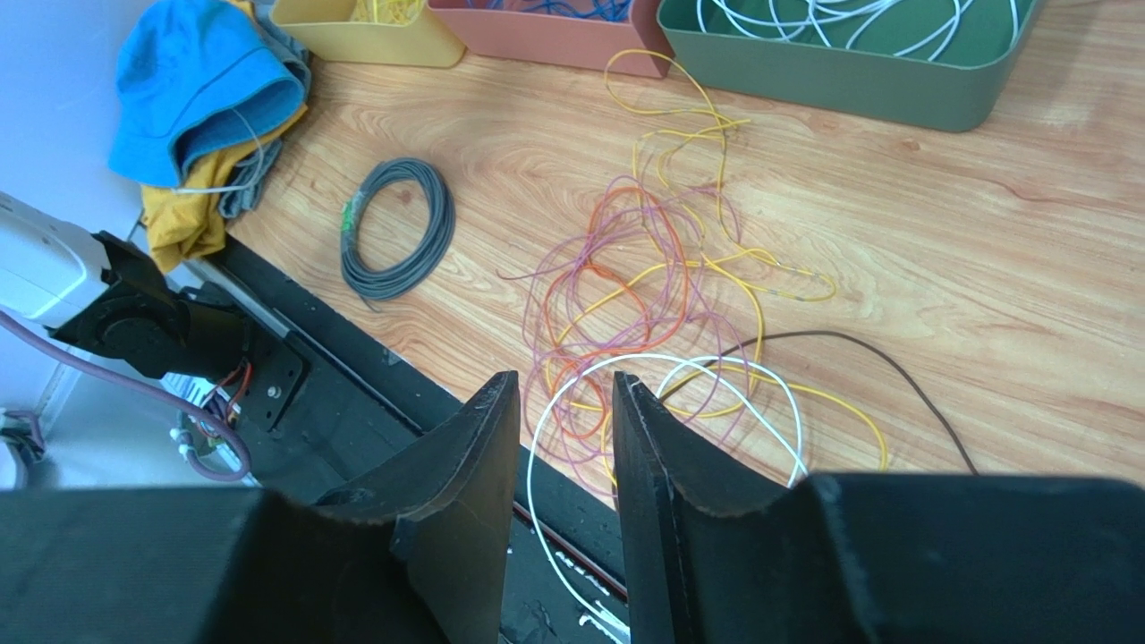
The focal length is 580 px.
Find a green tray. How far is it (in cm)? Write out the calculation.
Position in the image: (860, 87)
Opposite edges: (682, 66), (1013, 66)
Apparent size = 1013 - 682 = 331 px
True size ≈ 17.2 cm
Depth = focal length · true size / apparent size = 580 · 17.2 / 331 = 30.1 cm
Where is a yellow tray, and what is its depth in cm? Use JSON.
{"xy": [363, 46], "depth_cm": 53.1}
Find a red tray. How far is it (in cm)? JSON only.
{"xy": [551, 41], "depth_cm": 41.5}
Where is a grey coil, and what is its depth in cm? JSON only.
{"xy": [397, 229], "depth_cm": 48.9}
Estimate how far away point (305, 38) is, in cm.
55.6
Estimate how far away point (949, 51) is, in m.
0.316
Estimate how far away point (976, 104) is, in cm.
27.9
